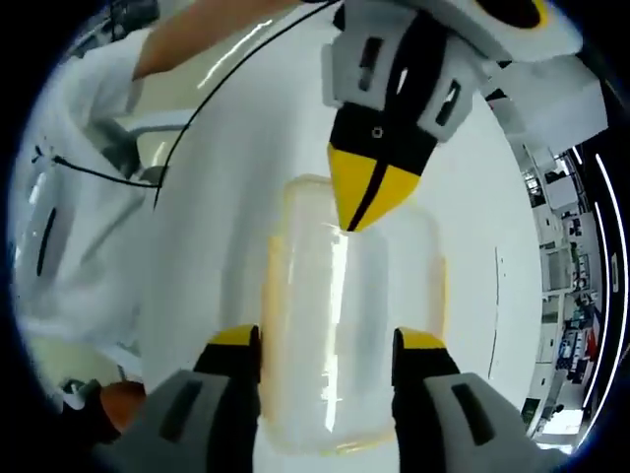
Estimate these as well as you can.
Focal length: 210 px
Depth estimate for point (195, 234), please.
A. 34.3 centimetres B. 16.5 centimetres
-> B
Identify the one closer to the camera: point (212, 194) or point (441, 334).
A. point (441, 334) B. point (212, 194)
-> B
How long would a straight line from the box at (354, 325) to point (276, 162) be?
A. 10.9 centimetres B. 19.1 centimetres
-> B
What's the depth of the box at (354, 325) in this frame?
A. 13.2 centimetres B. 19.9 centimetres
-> B
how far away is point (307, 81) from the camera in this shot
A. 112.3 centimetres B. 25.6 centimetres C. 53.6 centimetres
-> B
